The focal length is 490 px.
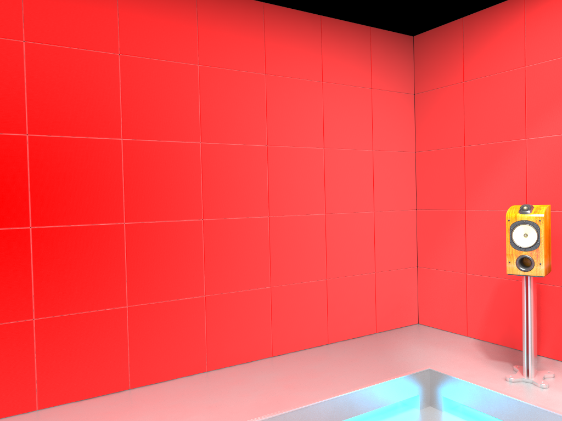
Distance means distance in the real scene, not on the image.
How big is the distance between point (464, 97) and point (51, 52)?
291cm

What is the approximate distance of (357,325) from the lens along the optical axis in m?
3.88

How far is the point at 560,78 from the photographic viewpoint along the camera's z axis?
3170mm

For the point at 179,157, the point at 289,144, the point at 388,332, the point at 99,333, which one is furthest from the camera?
the point at 388,332

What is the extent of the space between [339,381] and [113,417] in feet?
4.28

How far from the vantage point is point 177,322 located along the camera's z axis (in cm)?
308

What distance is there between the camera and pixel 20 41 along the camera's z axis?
102 inches

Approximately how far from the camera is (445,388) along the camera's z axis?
10.0ft

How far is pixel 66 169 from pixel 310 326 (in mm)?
2017

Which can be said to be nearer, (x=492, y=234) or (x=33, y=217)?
(x=33, y=217)

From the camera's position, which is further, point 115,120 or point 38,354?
point 115,120

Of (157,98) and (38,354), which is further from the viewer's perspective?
(157,98)

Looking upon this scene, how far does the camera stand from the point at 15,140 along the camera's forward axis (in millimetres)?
2586

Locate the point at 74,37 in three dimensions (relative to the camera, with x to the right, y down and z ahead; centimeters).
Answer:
(-116, -98, 274)

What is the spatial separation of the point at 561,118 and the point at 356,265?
1752mm

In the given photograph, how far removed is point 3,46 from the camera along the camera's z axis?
8.37 ft

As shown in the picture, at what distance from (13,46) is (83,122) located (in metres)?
0.51

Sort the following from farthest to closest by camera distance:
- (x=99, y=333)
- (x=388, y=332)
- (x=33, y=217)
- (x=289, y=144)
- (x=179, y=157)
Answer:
(x=388, y=332), (x=289, y=144), (x=179, y=157), (x=99, y=333), (x=33, y=217)

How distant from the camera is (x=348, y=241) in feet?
12.5

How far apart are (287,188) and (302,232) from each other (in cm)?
34

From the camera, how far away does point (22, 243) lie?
8.55 feet

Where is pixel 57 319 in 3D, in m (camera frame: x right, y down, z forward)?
(-1.24, 0.60, 2.70)

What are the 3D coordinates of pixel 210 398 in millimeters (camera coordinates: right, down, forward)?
(-401, 1068, 2764)
